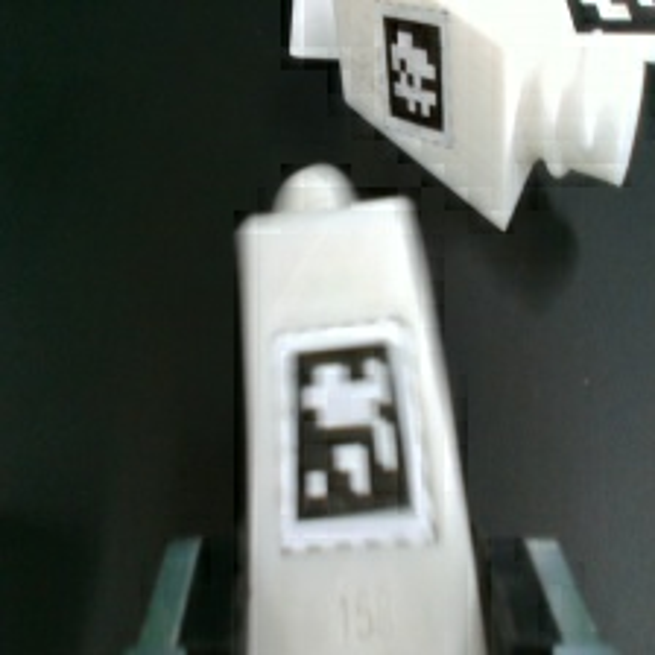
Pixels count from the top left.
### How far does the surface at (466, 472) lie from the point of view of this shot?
11.6 centimetres from the camera.

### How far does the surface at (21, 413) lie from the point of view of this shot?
12.3 centimetres from the camera.

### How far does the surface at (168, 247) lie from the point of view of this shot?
14.4 centimetres from the camera.

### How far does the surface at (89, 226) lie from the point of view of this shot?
14.8 centimetres from the camera.

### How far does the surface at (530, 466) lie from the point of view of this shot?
11.6 centimetres from the camera.

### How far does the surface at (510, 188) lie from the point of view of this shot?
14.1 centimetres from the camera.

